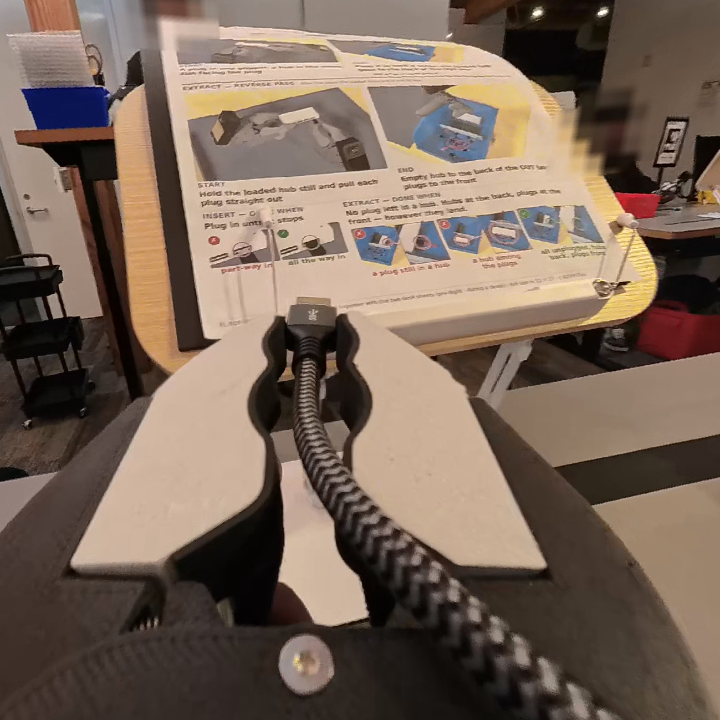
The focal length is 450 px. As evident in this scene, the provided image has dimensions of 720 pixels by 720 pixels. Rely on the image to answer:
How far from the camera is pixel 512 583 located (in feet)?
0.210

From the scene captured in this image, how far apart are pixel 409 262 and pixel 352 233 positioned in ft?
0.129

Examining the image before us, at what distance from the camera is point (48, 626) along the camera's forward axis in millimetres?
52

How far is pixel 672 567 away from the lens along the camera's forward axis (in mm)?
317

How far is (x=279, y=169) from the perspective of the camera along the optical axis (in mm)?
282

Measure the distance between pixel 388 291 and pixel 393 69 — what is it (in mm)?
208

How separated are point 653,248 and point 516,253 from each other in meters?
2.365

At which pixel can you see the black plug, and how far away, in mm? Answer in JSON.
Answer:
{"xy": [312, 316], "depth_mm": 135}

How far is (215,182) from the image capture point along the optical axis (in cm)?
26.6

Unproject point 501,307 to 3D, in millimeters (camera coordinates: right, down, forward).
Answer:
(75, -30, 253)

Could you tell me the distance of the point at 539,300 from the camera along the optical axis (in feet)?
0.858

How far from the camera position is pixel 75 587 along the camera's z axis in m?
0.057

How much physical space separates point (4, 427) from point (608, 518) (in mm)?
2490

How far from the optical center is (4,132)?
2.888 m

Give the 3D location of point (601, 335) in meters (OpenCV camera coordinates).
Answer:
(1.231, -0.140, 2.494)
